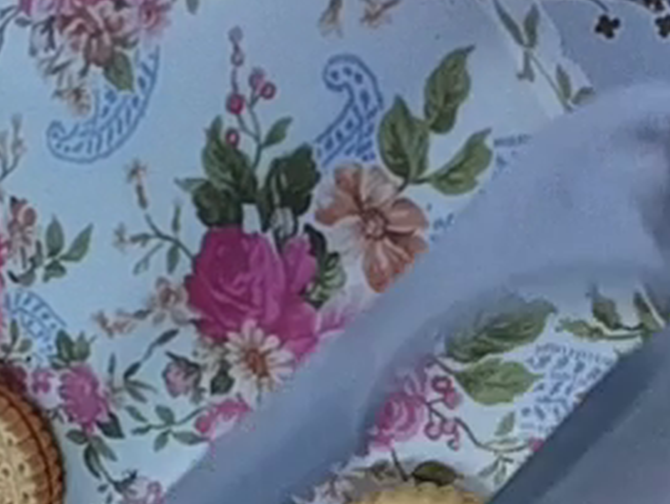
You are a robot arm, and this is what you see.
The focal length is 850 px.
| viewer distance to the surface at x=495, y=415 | 0.157 m |
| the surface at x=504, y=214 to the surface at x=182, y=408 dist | 0.086 m |
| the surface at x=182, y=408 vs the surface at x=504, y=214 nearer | the surface at x=504, y=214 |
